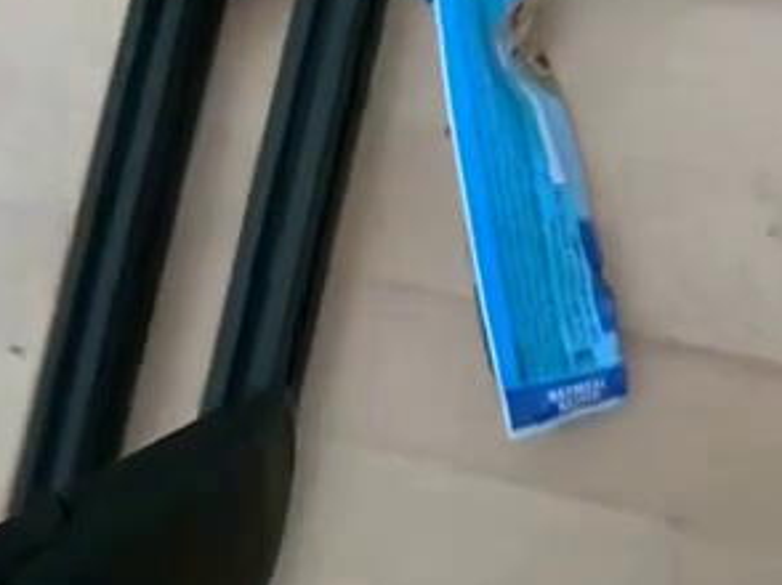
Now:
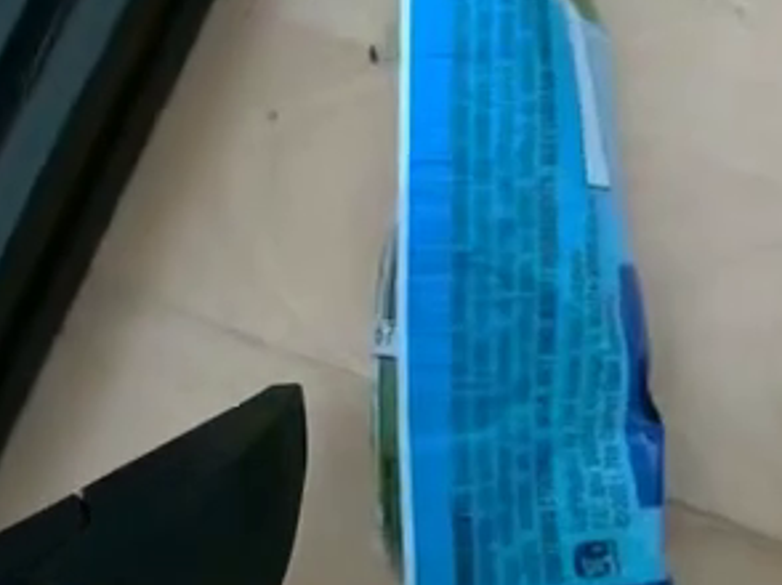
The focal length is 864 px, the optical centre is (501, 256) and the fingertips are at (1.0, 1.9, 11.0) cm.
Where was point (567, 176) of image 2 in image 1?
[541, 182]
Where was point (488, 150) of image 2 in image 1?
[500, 176]
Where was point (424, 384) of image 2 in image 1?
[490, 288]
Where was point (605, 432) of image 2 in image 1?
[583, 299]
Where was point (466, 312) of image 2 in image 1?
[504, 252]
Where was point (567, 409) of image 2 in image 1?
[561, 291]
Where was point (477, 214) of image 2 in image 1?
[500, 206]
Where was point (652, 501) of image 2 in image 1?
[610, 329]
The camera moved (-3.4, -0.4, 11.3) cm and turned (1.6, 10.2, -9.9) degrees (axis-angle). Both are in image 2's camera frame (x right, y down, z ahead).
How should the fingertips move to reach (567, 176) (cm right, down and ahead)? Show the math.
In image 1: (541, 182)
Lens distortion: small
With the camera's turn undone = (541, 182) rotated by (-1.6, -10.2, 9.9) degrees = (397, 200)
Disparity in x = 397 − 567 = -170 px
Pixels from centre = 397 − 501 = -104 px
Depth = (focal length × move right − pixels from centre × move ahead) ÷ disparity = (864 × (-3.4) − (-104) × 11.3) ÷ (-170) = (-2937.6 − (-1175.2)) ÷ (-170) = -1762.4 ÷ (-170) = 10.4 cm
Right of the camera = (x − centre x) × depth ÷ focal length = (567 − 501) × 10.4 ÷ 864 = 0.8 cm
Down from the camera = (y − centre y) × depth ÷ focal length = (176 − 256) × 10.4 ÷ 864 = -1.0 cm
From the fingertips = (right, down, depth) − fingertips = (0.8, -1.0, 10.4) − (1.0, 1.9, 11.0) = (-0.2, -2.9, -0.6) cm
Would the fingertips close on that exact spot? no
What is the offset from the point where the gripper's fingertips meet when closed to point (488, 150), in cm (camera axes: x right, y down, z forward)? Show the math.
In image 1: (500, 176)
Lens distortion: small
With the camera's turn undone = (500, 176) rotated by (-1.6, -10.2, 9.9) degrees = (357, 187)
Disparity in x = 357 − 488 = -131 px
Pixels from centre = 357 − 501 = -144 px
Depth = (focal length × move right − pixels from centre × move ahead) ÷ disparity = (864 × (-3.4) − (-144) × 11.3) ÷ (-131) = (-2937.6 − (-1627.2)) ÷ (-131) = -1310.4 ÷ (-131) = 10.0 cm
Right of the camera = (x − centre x) × depth ÷ focal length = (488 − 501) × 10.0 ÷ 864 = -0.2 cm
Down from the camera = (y − centre y) × depth ÷ focal length = (150 − 256) × 10.0 ÷ 864 = -1.2 cm
From the fingertips = (right, down, depth) − fingertips = (-0.2, -1.2, 10.0) − (1.0, 1.9, 11.0) = (-1.2, -3.1, -1.0) cm
Would the fingertips close on that exact spot? no
